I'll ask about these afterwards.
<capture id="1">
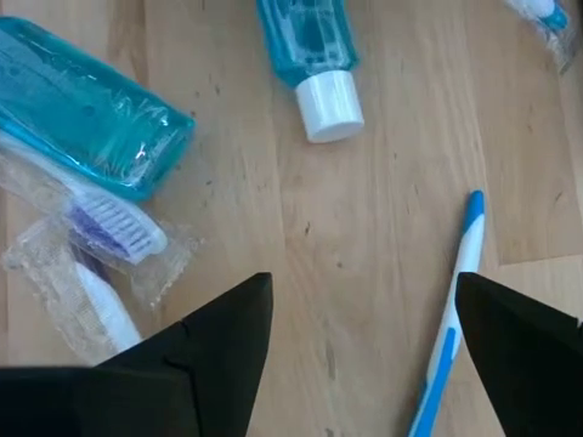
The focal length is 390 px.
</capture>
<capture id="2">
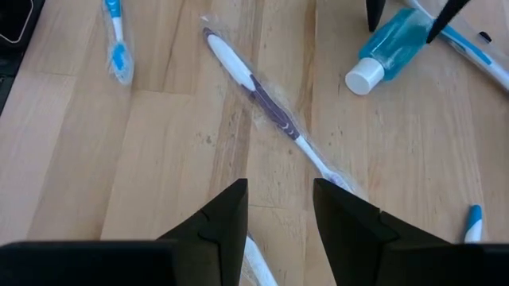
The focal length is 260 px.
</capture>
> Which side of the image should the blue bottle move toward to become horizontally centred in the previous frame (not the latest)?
right
